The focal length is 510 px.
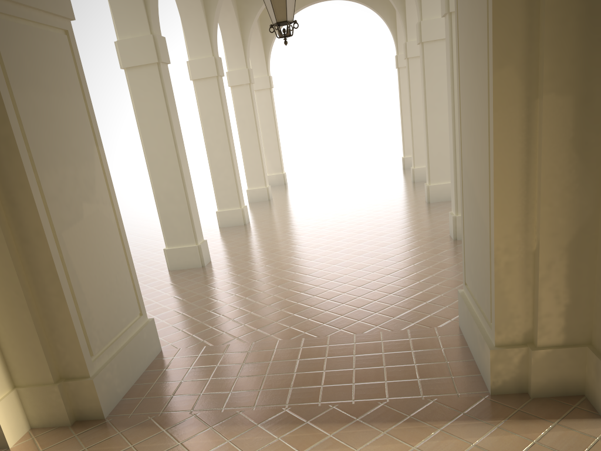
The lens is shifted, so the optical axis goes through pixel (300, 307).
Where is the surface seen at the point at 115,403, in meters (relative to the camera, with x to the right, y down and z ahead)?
(-1.82, 0.94, 5.07)

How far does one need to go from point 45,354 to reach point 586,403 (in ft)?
15.0

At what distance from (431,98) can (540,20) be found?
29.8ft

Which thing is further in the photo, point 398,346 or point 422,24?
point 422,24

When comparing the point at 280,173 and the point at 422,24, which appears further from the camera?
the point at 280,173

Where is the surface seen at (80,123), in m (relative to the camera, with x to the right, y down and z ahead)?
(-2.14, -1.78, 4.98)

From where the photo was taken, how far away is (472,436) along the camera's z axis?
3841 mm

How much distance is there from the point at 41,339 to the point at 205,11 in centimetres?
1001

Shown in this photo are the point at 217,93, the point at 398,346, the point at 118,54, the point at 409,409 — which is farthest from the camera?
the point at 217,93

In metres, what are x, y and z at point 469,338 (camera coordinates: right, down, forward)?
(1.68, 0.31, 5.13)

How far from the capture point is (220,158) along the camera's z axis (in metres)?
12.8

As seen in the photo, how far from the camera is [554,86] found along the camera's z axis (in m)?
3.41

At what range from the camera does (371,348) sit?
18.0ft

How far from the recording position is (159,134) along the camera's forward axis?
9003mm

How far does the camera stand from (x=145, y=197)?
23.1 meters

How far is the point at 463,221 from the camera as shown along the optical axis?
16.9 ft

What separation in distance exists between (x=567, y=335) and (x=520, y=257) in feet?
2.37

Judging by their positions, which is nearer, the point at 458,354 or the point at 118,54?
the point at 458,354

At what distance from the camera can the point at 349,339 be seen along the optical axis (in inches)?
228

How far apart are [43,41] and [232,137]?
28.3ft

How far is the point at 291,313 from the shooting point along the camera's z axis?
6.78 metres

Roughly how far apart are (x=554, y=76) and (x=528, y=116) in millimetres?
289

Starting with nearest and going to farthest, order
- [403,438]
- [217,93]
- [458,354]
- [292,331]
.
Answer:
[403,438]
[458,354]
[292,331]
[217,93]
